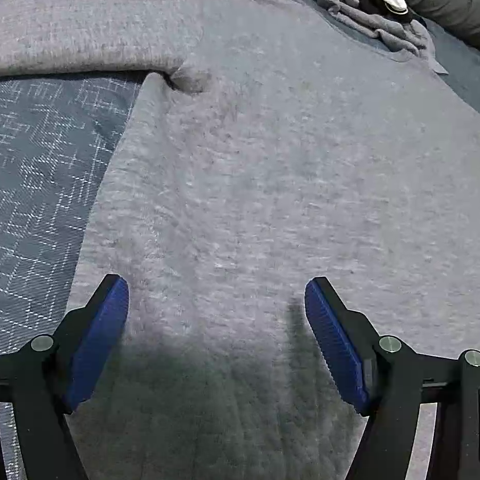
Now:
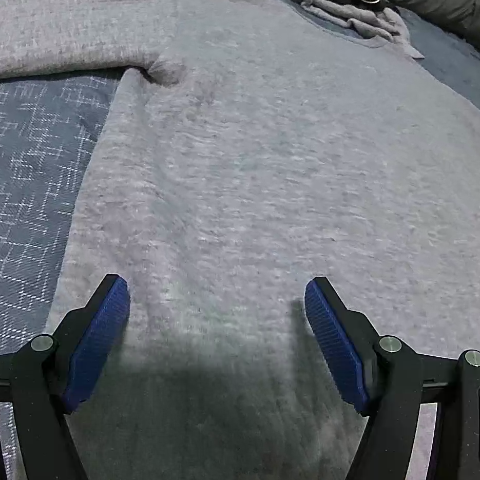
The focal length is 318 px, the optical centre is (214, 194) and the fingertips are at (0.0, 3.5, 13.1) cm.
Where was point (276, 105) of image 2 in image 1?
[302, 121]
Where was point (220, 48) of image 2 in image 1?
[246, 55]
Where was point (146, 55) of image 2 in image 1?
[170, 59]
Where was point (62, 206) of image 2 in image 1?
[74, 220]
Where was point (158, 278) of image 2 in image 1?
[171, 305]
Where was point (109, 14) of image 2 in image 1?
[131, 11]
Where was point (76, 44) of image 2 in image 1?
[96, 43]
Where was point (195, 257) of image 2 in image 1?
[210, 288]
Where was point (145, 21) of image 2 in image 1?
[169, 21]
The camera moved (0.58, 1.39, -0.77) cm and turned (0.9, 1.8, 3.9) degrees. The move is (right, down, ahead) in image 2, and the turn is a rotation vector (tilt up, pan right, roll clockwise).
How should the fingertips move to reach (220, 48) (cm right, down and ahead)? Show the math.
Match in image 1: (246, 55)
Lens distortion: too large to triangulate
Depth by eye ≈ 25.6 cm
Right of the camera ≈ 0.5 cm
Down from the camera ≈ -12.8 cm
Offset = (right, down, depth) − fingertips = (0.5, -12.8, 25.6) − (0.0, 3.5, 13.1) = (0.5, -16.3, 12.5) cm
Would the fingertips close on that exact spot? no
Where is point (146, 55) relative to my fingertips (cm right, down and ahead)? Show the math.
Match in image 1: (170, 59)
Lens distortion: too large to triangulate
Depth by eye ≈ 20.2 cm
Right of the camera ≈ -4.7 cm
Down from the camera ≈ -9.7 cm
Offset = (right, down, depth) − fingertips = (-4.7, -9.7, 20.2) − (0.0, 3.5, 13.1) = (-4.7, -13.2, 7.1) cm
Would the fingertips close on that exact spot? no
